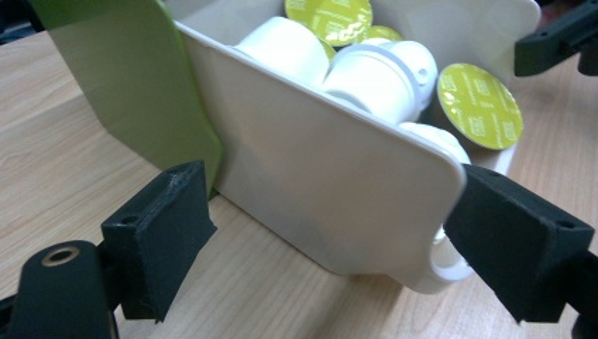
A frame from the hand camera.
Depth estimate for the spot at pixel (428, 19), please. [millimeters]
Around 177 millimeters.
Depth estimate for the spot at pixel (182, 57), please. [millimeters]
Around 113 millimeters.
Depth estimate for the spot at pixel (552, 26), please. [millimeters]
Around 152 millimeters.
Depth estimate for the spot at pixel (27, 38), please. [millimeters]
Around 340 millimeters.
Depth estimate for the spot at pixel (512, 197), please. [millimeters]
Around 64 millimeters.
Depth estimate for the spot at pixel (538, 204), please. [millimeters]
Around 62 millimeters.
